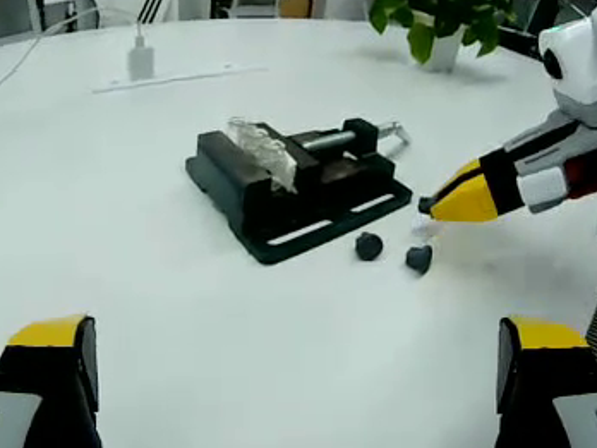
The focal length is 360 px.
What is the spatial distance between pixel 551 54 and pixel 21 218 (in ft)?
1.293

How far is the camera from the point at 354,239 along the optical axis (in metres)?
0.255

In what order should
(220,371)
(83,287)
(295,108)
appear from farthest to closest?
(295,108) → (83,287) → (220,371)

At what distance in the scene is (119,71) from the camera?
1.687ft

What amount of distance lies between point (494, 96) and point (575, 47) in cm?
58.2

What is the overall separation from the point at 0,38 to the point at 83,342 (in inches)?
88.21

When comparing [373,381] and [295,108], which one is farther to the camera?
[295,108]

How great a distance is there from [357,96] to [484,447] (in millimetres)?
479

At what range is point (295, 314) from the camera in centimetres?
20.0

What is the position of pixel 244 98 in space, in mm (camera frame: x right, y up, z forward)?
(-72, 164, 456)

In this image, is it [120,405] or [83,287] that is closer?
[120,405]

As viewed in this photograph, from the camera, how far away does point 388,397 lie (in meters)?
0.163

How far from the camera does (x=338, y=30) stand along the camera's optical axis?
1069 millimetres

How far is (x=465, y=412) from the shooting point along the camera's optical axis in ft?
0.507

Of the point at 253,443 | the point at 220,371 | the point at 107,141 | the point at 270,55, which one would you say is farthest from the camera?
the point at 270,55

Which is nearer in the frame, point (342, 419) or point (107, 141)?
point (342, 419)

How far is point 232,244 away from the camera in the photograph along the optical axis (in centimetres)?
23.8

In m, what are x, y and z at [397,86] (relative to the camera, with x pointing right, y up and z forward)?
(0.175, 0.236, 0.587)

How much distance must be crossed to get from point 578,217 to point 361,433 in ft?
1.095

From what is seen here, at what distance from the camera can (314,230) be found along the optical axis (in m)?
0.250

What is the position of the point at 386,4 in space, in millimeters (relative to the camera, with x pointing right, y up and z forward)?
(206, 488, 696)

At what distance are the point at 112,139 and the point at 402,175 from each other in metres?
0.292

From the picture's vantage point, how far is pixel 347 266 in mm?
233
